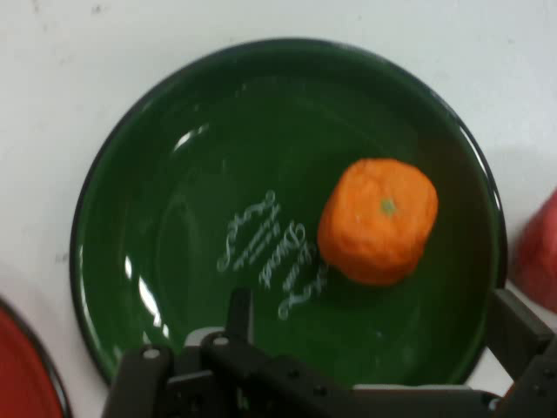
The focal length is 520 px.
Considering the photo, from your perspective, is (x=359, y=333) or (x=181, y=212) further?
(x=181, y=212)

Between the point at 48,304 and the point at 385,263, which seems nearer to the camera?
the point at 385,263

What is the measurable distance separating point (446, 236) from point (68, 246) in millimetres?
218

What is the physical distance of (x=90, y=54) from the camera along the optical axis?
0.35 metres

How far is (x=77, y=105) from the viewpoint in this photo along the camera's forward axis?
341 millimetres

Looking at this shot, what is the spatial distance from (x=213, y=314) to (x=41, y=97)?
185mm

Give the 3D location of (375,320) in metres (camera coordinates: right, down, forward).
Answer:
(0.051, 0.060, 0.282)

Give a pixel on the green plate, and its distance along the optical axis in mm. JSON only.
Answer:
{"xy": [174, 174], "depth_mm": 311}

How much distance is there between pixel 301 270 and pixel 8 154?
202 millimetres

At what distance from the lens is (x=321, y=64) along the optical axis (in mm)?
299

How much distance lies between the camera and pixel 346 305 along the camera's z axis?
286mm

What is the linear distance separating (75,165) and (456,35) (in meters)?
0.25

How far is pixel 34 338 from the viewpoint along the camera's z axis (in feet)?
0.89

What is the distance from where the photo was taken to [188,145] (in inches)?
12.34

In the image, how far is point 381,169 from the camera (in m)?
0.26

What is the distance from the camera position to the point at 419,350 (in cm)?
27.0

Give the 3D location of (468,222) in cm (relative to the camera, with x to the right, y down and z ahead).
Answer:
(9.7, 0.7, 27.0)

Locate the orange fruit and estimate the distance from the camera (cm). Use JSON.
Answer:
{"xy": [379, 221], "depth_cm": 24.6}
